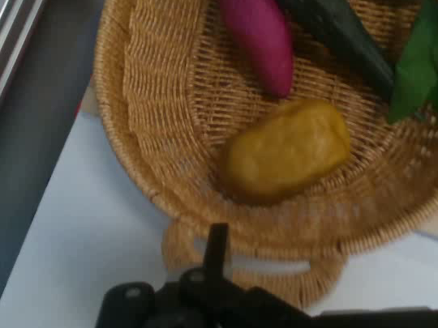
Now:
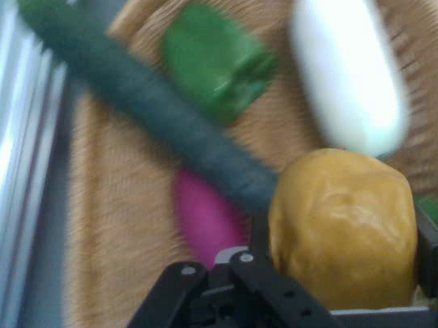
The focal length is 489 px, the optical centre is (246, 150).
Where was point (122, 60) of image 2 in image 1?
out of view
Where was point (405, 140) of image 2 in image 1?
out of view
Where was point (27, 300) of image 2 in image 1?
[18, 76]
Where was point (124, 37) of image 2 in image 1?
out of view
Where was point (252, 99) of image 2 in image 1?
out of view
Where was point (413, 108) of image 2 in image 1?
out of view
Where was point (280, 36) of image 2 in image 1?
out of view
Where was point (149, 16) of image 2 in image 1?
out of view
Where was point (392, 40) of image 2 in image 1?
out of view
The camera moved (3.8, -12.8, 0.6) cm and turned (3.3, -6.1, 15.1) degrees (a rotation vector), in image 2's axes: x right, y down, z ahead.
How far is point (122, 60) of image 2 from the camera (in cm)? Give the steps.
Same point in image 1: out of view, so can't triangulate
Estimated depth: about 34.3 cm
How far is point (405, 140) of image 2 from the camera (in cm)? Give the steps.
Same point in image 1: out of view, so can't triangulate
Estimated depth: about 34.5 cm
